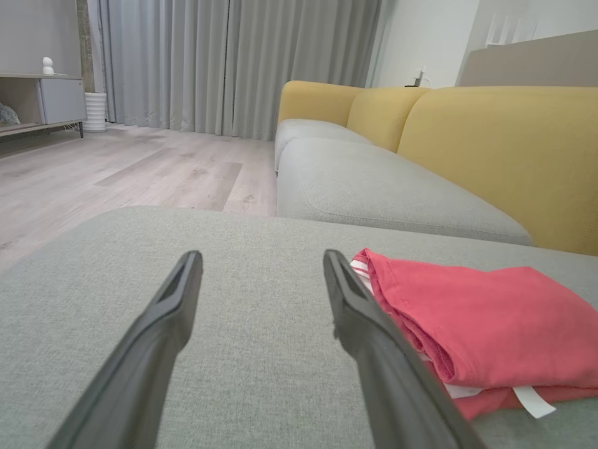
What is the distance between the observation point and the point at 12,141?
2081 millimetres

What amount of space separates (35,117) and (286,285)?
2.672 m

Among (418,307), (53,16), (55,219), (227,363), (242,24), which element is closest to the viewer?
(227,363)

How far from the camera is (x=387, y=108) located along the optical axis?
6.245 ft

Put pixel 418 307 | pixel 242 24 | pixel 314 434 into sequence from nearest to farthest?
pixel 314 434 → pixel 418 307 → pixel 242 24

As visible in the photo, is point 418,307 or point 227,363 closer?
point 227,363

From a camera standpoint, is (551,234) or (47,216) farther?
(47,216)

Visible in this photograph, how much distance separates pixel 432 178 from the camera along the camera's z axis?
1.036m

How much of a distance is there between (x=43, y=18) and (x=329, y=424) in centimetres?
351.8

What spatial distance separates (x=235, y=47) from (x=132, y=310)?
12.277 feet

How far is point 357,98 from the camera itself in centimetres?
266.5

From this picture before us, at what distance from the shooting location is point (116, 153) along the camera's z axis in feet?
7.121

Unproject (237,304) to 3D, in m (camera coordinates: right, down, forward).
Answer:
(-0.055, 0.072, 0.265)

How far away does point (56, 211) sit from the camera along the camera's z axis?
3.809 feet

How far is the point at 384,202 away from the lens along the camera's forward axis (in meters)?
0.719

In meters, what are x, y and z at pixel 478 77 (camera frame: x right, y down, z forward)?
(0.901, -0.743, 1.643)

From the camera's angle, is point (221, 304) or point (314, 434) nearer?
point (314, 434)

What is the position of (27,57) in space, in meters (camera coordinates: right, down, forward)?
(-2.142, -1.335, 2.135)

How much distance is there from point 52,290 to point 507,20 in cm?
222.7

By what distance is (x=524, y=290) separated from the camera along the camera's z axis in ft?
0.927

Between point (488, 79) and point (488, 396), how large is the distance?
1769 millimetres

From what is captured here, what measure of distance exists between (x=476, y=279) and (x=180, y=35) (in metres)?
3.907

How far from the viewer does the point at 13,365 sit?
17.8 centimetres
